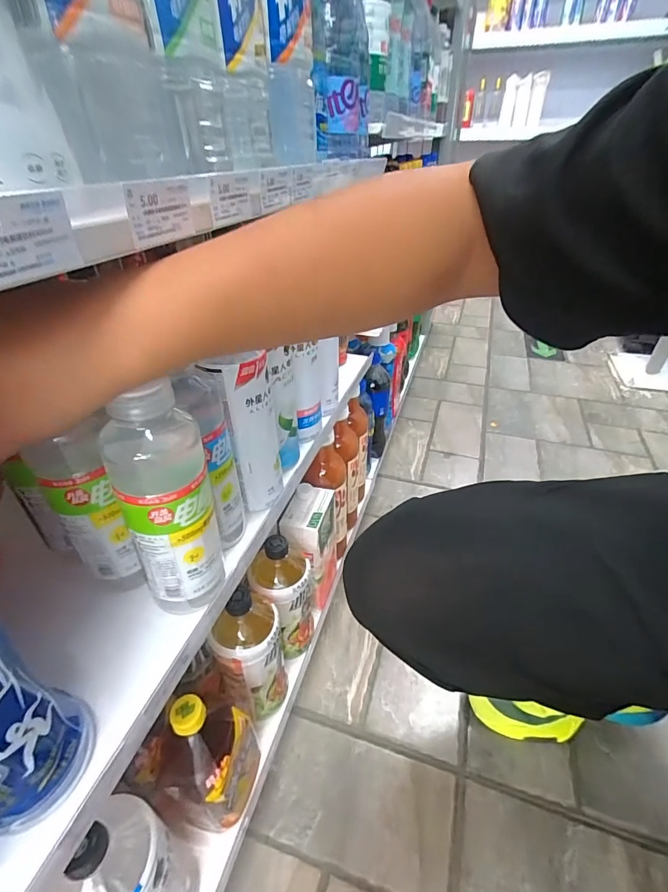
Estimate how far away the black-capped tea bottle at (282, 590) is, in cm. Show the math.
Edge pixels: (262, 545), (310, 643)
Real span ≈ 15.6 cm
Span in the image = sqrt((310 - 262)^2 + (643 - 545)^2) = 109 px
Focal length ≈ 410 px
Distance = focal length * real span / span in the image = 410 * 15.6 / 109 = 58.7 cm
